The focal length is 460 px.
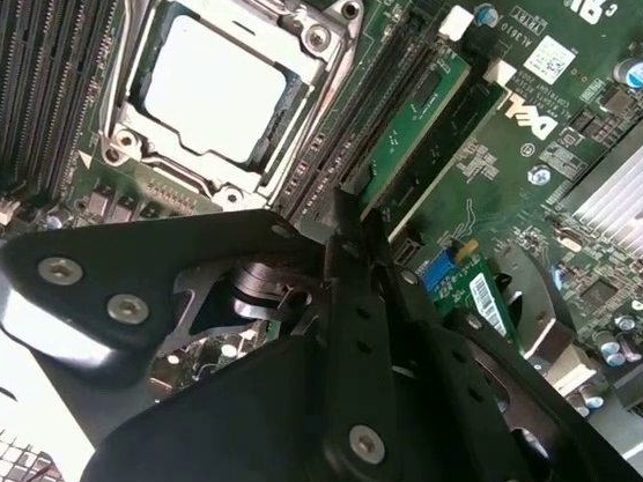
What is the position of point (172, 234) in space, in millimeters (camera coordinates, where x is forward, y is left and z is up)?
(100, 32, 2)

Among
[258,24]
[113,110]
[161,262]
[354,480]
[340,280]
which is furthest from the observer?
[113,110]

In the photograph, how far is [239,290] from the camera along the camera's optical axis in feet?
0.370

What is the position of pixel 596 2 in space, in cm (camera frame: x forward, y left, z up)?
(14.6, -8.8, 7.6)

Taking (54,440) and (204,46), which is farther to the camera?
(204,46)

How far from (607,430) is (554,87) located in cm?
17.3

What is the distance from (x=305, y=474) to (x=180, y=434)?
0.060 feet

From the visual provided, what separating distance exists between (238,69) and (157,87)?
3.1cm

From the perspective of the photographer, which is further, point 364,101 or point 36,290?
point 364,101

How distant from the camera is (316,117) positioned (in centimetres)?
17.1

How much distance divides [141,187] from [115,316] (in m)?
0.134

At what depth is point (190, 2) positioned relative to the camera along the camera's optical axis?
5.92 inches

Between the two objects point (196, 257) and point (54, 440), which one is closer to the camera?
point (54, 440)

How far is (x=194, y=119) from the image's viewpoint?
170 millimetres

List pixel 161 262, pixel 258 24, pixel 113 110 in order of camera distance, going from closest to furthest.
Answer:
1. pixel 161 262
2. pixel 258 24
3. pixel 113 110

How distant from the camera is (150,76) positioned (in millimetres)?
165

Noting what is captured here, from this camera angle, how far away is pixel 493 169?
6.99 inches

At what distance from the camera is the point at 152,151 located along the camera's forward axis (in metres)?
0.181

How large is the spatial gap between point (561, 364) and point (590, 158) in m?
0.098

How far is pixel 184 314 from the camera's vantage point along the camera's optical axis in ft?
0.330

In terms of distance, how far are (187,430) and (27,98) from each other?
0.563 ft

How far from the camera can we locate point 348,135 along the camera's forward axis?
0.174 meters

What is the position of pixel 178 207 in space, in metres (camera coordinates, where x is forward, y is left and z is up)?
(0.198, 0.062, 0.014)
